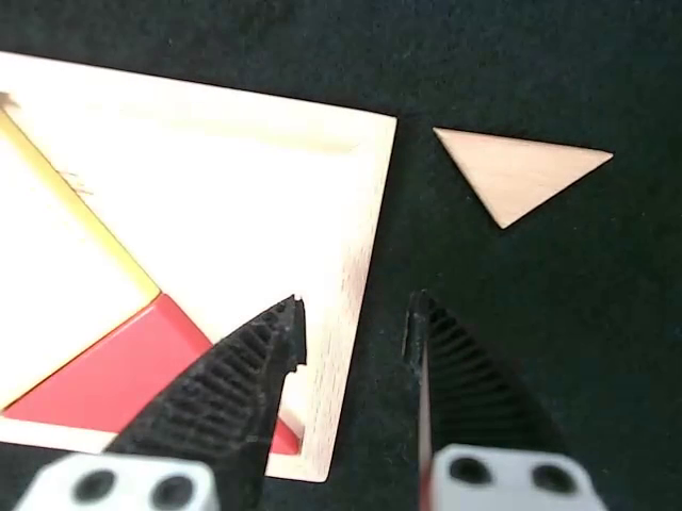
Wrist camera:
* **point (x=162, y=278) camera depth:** 14.7 cm
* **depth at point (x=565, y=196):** 14.1 cm
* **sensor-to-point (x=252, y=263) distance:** 14.6 cm
